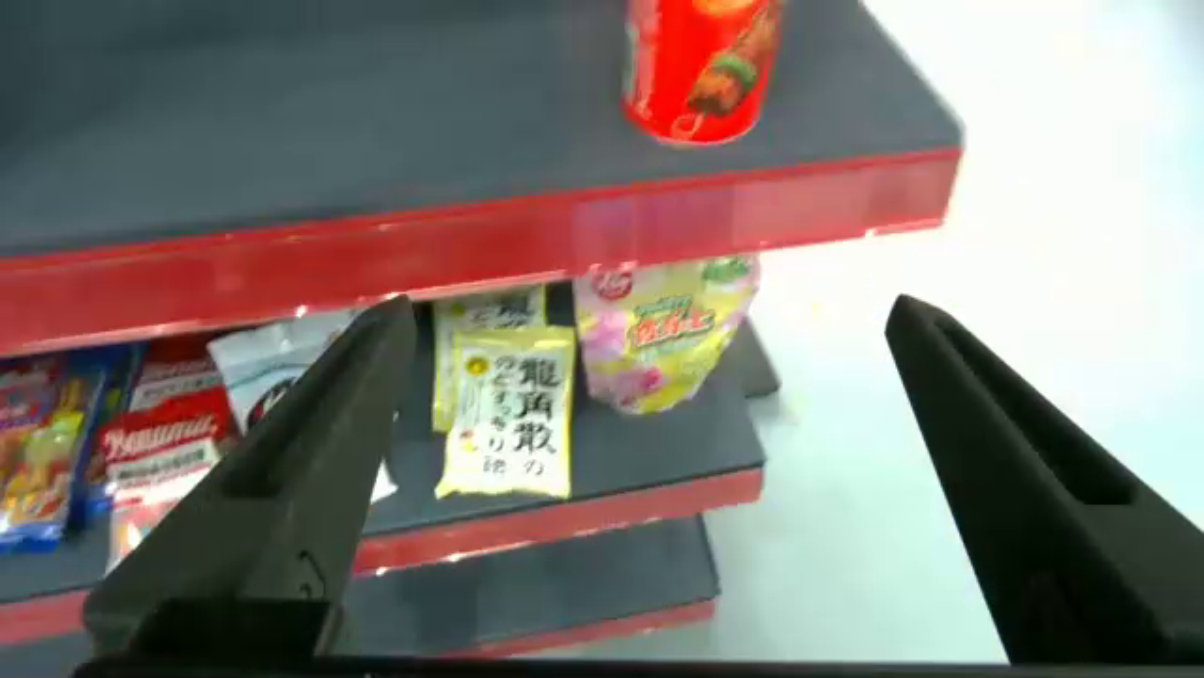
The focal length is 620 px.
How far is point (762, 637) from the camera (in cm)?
109.5
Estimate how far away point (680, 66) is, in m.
0.257
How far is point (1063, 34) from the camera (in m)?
2.054
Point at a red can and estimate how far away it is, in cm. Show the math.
Position in the image: (697, 76)
Edges: (631, 72), (770, 72)
Span in the image = 770 − 631 = 139 px
Actual span ≈ 6.0 cm
Depth = focal length × actual span / span in the image = 620 × 6.0 / 139 = 26.8 cm
